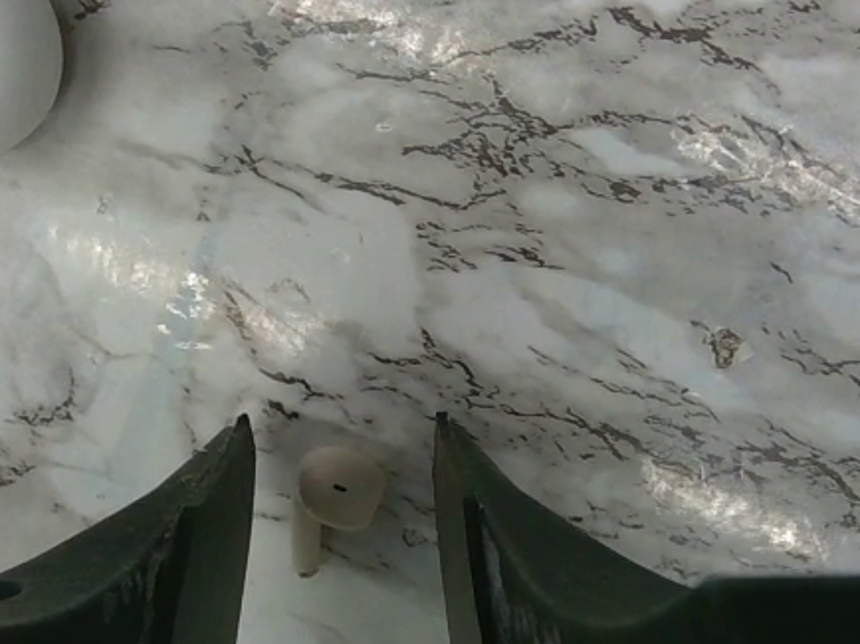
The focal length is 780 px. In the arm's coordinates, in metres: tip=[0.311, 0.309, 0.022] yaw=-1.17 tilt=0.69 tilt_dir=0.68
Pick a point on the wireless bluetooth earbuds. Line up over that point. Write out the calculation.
Wireless bluetooth earbuds: pixel (331, 498)
Going straight down, the gripper lands at: (351, 435)
Offset right in the picture: about -0.005 m
Offset up in the picture: about -0.013 m
Picture right, in the arm's axes = (cos(yaw), sin(yaw)) = (cos(-1.17), sin(-1.17)) = (0.390, -0.921)
Picture up, in the arm's axes = (-sin(yaw), cos(yaw)) = (0.921, 0.390)
Move = offset right * picture right + offset up * picture up = -0.005 * (0.390, -0.921) + (-0.013) * (0.921, 0.390) = (-0.014, 0.000) m
New position = tip + move = (0.311, 0.309) + (-0.014, 0.000) = (0.297, 0.309) m
Distance to move = sqrt((-0.014)^2 + 0.000^2) = 0.014 m
Lined up before the move (within 0.02 m)? 0.014 < 0.02, so yes
